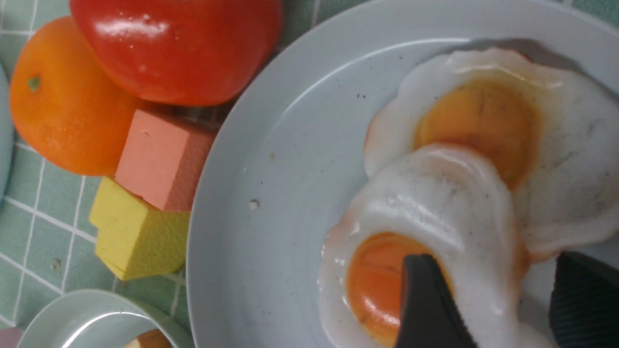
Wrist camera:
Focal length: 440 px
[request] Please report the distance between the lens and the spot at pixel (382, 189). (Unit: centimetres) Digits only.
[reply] 15.4
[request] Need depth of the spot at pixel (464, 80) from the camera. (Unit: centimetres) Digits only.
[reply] 14.7
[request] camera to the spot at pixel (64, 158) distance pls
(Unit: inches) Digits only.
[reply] 8.3
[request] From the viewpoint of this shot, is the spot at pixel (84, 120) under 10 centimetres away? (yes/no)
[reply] no
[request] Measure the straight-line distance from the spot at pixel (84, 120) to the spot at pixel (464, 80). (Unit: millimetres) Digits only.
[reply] 162
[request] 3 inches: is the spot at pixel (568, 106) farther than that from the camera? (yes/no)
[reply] yes
